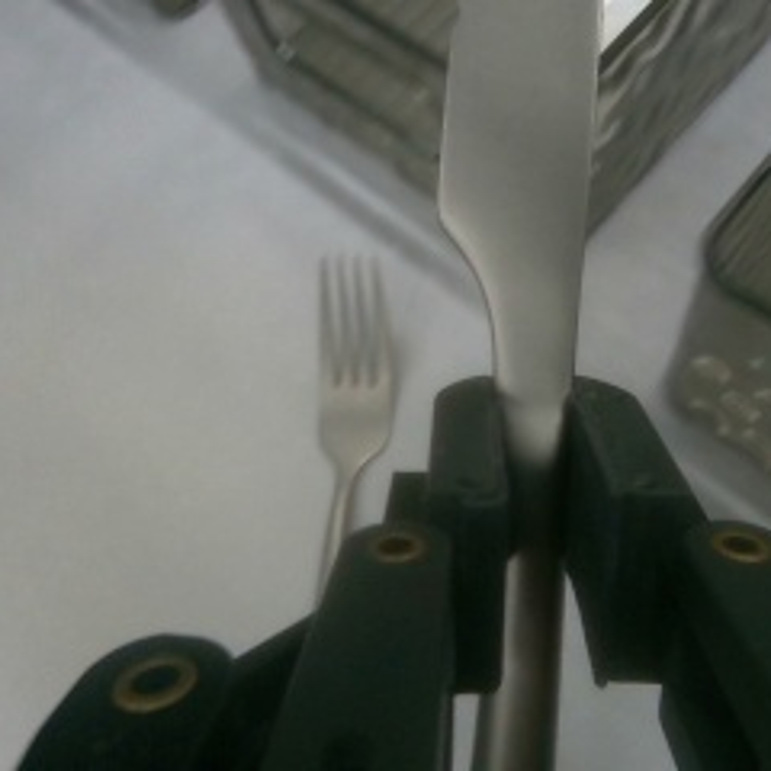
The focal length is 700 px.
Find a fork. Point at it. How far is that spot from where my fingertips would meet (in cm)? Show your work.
Where the fingertips would meet: at (523, 426), depth ≈ 11.2 cm
Fork: at (351, 316), depth ≈ 23.1 cm
Forward = object depth - fingertip depth = 23.1 - 11.2 = 11.9 cm
Right of the fingertips ≈ -4.7 cm
Down from the fingertips ≈ -2.9 cm
Straight-line distance = √(forward² + right² + down²) = √(11.9² + (-4.7)² + (-2.9)²) = 13.1 cm
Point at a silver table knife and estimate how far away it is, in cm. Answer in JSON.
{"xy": [528, 40], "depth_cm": 9.2}
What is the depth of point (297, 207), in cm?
24.9
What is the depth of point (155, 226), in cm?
25.4
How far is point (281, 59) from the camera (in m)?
0.235
